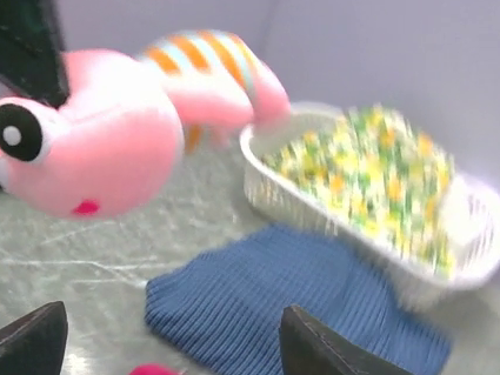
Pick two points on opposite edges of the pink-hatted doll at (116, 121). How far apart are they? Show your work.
Physical size ≈ 17.2 cm
Edges: (4, 189), (244, 44)
Size in pixels = √((244 − 4)² + (189 − 44)²) = 280 px
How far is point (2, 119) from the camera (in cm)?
22.4
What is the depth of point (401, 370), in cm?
9.2
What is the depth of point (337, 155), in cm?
64.4
